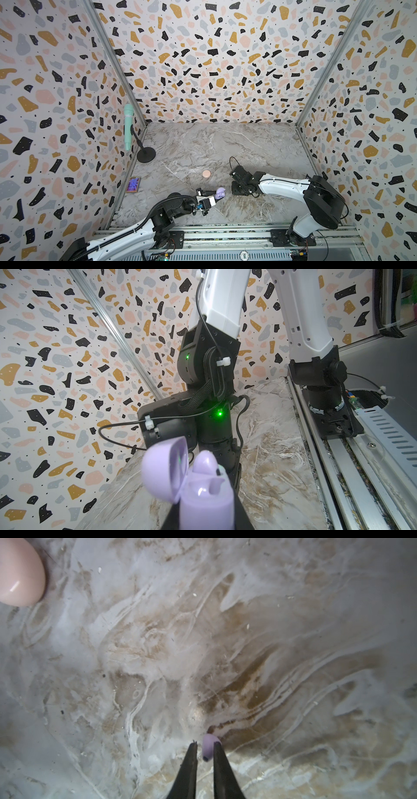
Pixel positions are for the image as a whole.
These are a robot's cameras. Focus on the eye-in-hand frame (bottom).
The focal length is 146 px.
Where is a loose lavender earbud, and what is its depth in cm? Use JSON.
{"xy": [208, 746], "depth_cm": 10.8}
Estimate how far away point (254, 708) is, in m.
0.102
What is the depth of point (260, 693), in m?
0.099
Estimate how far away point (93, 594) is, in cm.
11.4
